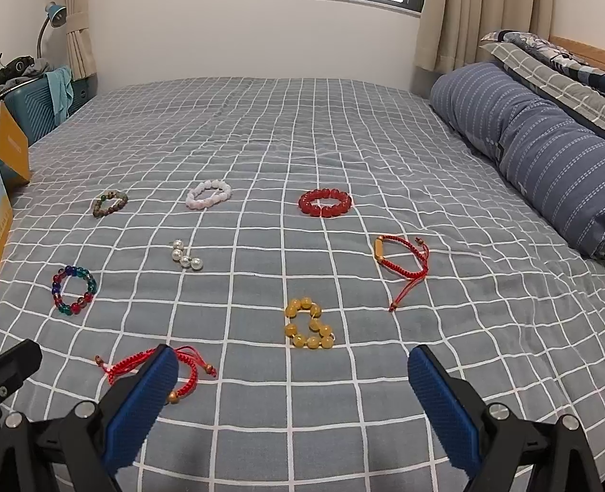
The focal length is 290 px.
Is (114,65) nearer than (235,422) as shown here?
No

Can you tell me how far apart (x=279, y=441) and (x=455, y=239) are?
328 millimetres

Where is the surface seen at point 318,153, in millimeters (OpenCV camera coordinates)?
(33, -190, 580)

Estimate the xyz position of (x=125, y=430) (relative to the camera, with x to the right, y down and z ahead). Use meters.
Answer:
(-0.049, 0.050, 0.059)

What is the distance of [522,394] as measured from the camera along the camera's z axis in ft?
0.584

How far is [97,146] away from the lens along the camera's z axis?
60.8 cm

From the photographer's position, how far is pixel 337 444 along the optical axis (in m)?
0.155

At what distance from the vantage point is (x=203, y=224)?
0.333m

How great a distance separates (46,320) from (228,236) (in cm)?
22.4

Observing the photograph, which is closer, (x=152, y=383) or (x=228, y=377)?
(x=152, y=383)

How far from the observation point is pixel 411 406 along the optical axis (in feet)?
0.589

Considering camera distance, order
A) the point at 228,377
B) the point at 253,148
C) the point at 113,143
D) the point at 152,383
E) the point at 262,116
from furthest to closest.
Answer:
1. the point at 262,116
2. the point at 113,143
3. the point at 253,148
4. the point at 228,377
5. the point at 152,383

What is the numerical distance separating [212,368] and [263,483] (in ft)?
0.301

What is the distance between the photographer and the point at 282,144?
0.605m

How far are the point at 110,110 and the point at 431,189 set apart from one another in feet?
3.656

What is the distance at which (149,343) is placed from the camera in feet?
0.683

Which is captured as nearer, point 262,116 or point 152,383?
point 152,383

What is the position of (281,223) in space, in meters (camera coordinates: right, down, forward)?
(-0.025, -0.026, 0.343)

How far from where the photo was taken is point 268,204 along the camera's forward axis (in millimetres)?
385

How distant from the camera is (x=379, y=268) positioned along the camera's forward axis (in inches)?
11.84

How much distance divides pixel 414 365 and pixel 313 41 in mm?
1244

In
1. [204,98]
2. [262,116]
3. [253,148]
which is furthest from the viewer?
[204,98]

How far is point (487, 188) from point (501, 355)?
0.452 m
